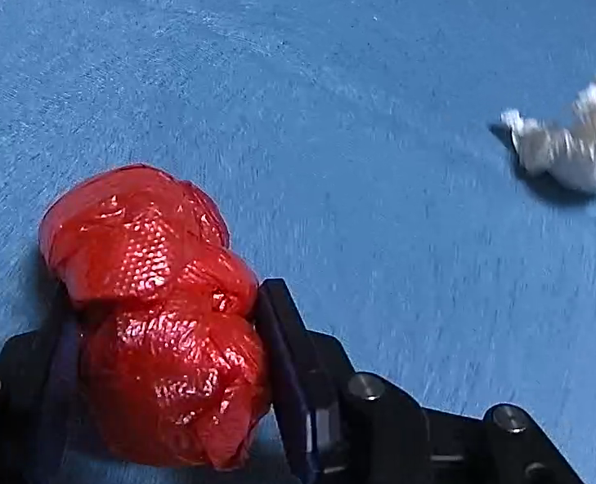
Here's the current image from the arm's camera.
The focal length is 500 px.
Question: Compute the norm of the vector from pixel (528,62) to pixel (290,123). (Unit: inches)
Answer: 6.4

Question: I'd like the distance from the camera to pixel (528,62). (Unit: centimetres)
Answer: 25.9

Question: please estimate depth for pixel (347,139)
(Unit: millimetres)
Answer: 198

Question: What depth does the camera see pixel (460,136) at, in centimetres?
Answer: 21.0

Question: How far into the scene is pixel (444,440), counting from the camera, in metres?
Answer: 0.081

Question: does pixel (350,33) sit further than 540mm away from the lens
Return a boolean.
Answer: False

